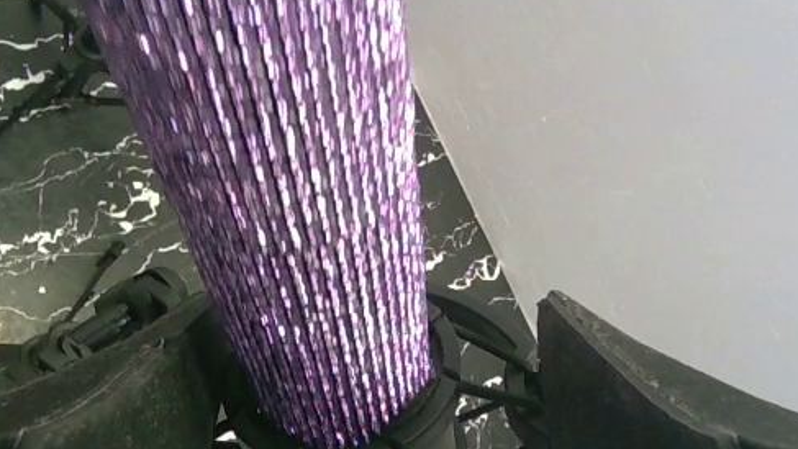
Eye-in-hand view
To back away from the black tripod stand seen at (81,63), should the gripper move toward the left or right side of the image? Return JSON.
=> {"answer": "right"}
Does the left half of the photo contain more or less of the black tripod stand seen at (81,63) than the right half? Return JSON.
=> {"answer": "more"}
